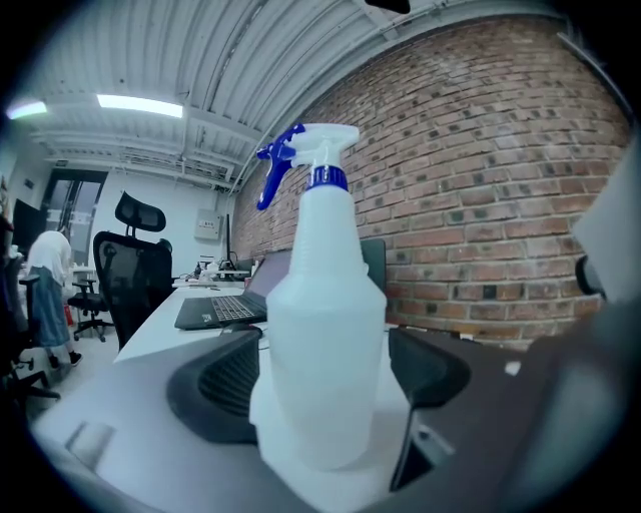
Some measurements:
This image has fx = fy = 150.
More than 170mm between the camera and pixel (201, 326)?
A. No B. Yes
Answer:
B
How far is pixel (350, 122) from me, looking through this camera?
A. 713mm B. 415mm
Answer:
A
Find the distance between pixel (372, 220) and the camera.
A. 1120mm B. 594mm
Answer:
B
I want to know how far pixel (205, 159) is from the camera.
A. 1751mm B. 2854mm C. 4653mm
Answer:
A
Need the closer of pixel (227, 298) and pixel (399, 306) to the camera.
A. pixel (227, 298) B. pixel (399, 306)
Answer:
B
